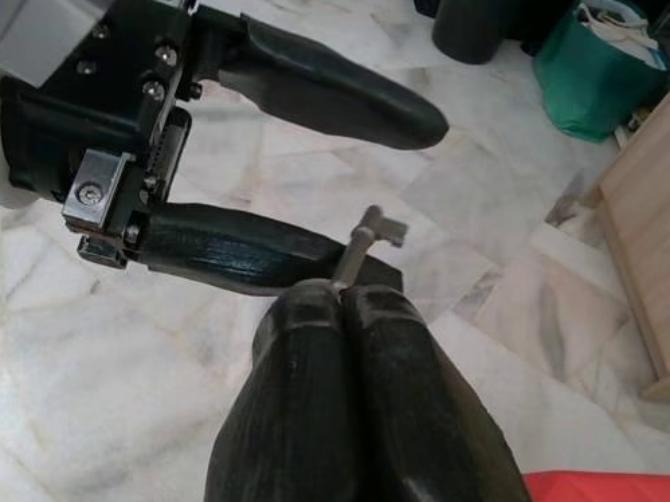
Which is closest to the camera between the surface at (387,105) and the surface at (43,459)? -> It looks like the surface at (387,105) is nearer.
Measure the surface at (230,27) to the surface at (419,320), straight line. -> Roughly 12 cm in a straight line.
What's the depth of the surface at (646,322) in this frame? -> 114 cm or so.
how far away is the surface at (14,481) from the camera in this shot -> Its depth is about 79 cm.
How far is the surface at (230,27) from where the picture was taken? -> Roughly 16 cm.
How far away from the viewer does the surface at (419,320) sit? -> 8 cm from the camera.
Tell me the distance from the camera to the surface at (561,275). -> Estimated at 127 cm.
